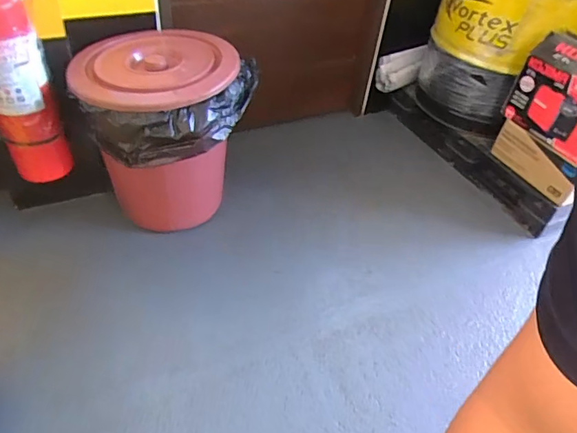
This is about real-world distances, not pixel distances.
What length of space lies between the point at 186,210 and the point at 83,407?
26.98 inches

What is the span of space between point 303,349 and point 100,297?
2.060ft

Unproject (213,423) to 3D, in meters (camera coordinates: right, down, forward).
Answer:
(-0.192, 0.527, 1.126)

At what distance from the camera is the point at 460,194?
1889 millimetres

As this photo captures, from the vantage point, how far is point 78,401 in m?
1.13

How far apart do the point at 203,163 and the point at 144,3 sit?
108.5 cm

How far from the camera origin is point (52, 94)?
1291mm

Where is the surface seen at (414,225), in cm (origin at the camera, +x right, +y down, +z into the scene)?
(53.3, 3.9, 186.4)

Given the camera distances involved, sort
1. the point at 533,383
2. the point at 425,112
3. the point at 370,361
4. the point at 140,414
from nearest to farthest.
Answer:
the point at 533,383 < the point at 140,414 < the point at 370,361 < the point at 425,112

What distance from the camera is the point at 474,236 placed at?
171.8 cm

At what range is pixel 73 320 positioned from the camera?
1.26 meters

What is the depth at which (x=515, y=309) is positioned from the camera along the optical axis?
4.573 feet

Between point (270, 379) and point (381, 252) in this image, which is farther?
point (381, 252)

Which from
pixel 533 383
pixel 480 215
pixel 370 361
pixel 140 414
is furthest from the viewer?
pixel 480 215

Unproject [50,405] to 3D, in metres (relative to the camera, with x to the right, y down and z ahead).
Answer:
(-0.590, 0.467, 1.097)

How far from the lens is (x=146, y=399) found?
1175 millimetres

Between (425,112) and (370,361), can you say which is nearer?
(370,361)

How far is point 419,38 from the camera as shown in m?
2.16

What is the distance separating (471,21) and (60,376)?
180.2cm

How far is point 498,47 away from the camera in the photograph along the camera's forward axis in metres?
1.64

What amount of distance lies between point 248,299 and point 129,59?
0.83 metres

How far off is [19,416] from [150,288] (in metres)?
0.47

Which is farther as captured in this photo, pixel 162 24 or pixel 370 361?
pixel 162 24
